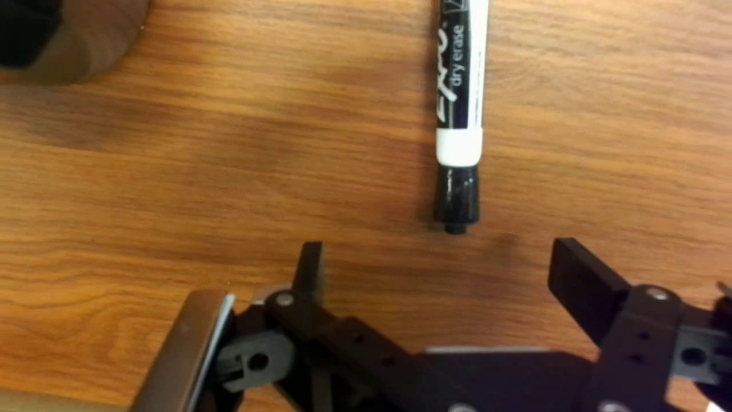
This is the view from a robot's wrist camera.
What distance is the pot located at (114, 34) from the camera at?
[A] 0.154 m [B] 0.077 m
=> [A] 0.154 m
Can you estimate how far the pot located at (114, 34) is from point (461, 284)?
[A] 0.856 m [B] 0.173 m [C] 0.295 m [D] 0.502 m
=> [B] 0.173 m
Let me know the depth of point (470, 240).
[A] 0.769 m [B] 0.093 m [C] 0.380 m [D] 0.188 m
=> [D] 0.188 m
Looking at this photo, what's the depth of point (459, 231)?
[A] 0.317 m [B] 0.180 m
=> [B] 0.180 m
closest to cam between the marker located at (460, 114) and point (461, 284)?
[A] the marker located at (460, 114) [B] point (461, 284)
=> [A] the marker located at (460, 114)
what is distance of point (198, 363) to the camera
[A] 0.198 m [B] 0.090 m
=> [B] 0.090 m
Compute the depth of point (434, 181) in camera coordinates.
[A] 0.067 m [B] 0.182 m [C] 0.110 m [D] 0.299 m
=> [B] 0.182 m
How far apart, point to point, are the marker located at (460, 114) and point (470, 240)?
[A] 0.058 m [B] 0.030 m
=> [A] 0.058 m
